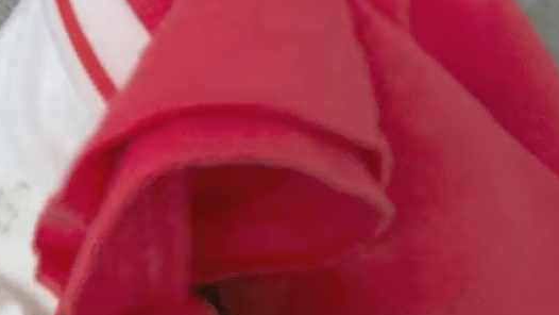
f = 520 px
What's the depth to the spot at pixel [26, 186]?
Roughly 4.3 inches from the viewpoint.
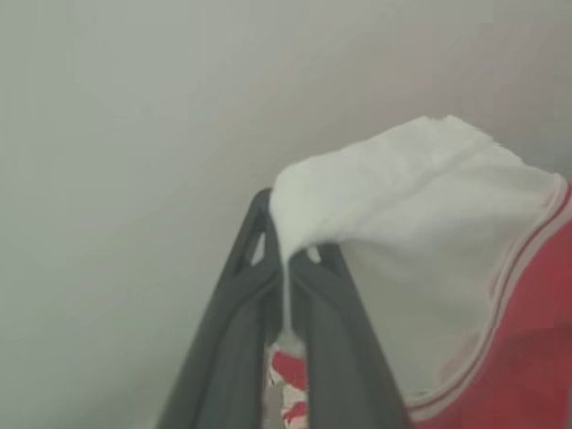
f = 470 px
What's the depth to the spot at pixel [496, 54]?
Roughly 14.7 inches from the viewpoint.
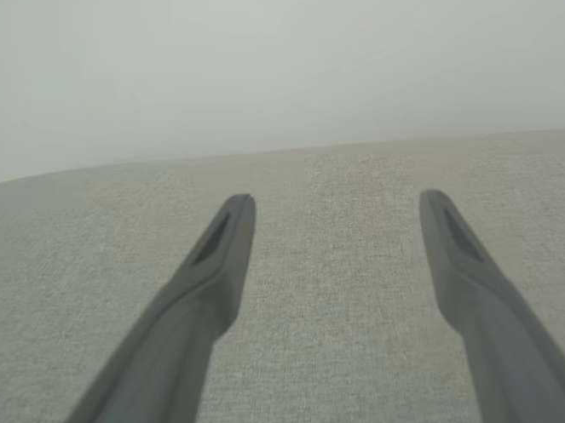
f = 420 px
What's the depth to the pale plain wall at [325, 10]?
Roughly 20.2 inches from the viewpoint.
